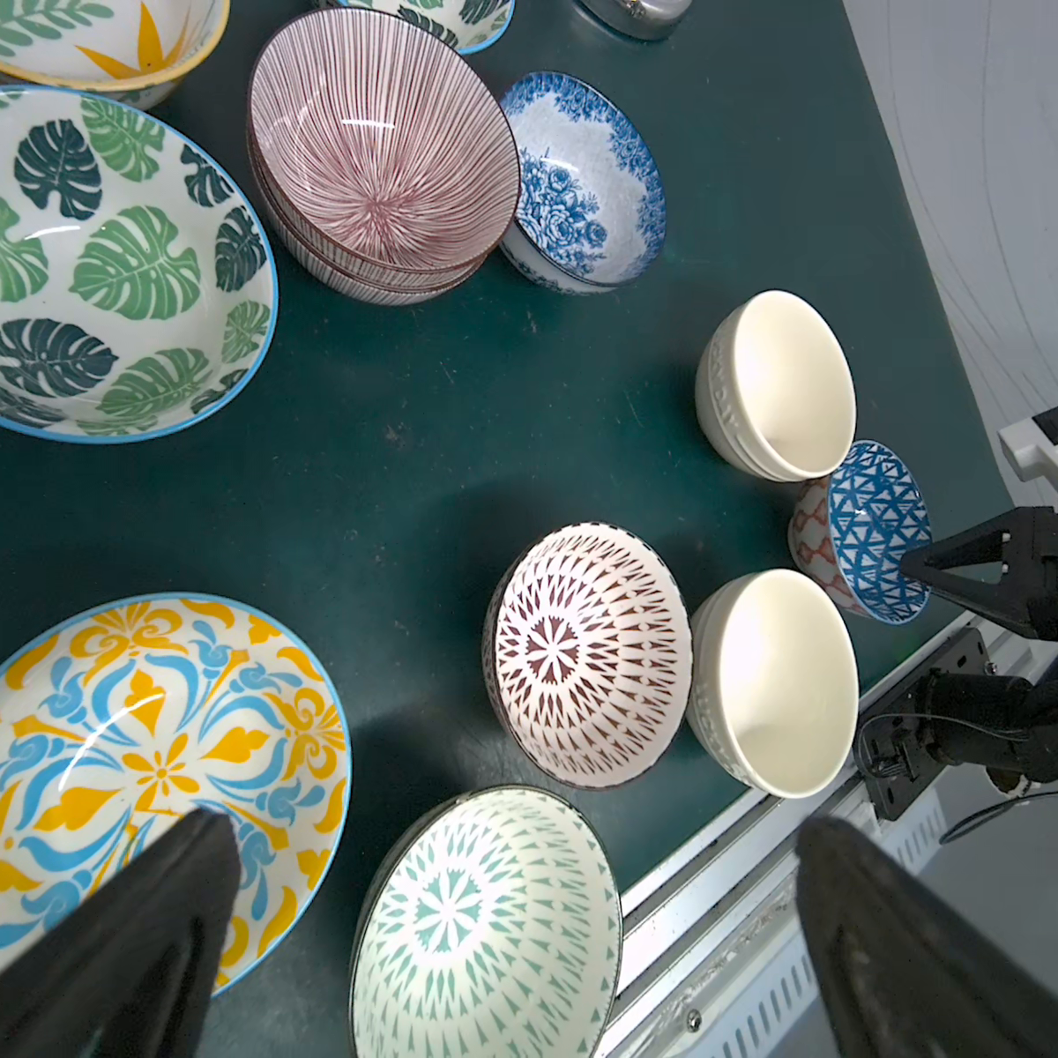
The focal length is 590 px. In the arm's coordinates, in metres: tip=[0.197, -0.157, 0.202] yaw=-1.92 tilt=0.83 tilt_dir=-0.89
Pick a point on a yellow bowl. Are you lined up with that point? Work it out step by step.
Yellow bowl: pixel (118, 760)
Where the gripper would land, going straight down: (330, 739)
Offset right in the picture ≈ -0.067 m
Offset up in the picture ≈ -0.008 m
Picture right, in the arm's axes = (cos(yaw), sin(yaw)) = (cos(-1.92), sin(-1.92)) = (-0.342, -0.940)
Picture up, in the arm's axes = (-sin(yaw), cos(yaw)) = (0.940, -0.342)
Move = offset right × picture right + offset up × picture up = -0.067 × (-0.342, -0.940) + (-0.008) × (0.940, -0.342) = (0.015, 0.066) m
Goal = tip + move = (0.197, -0.157) + (0.015, 0.066) = (0.212, -0.091) m
Length of the move = √(0.015² + 0.066²) = 0.068 m
Lined up (within 0.02 m)? 0.068 ≥ 0.02, so no
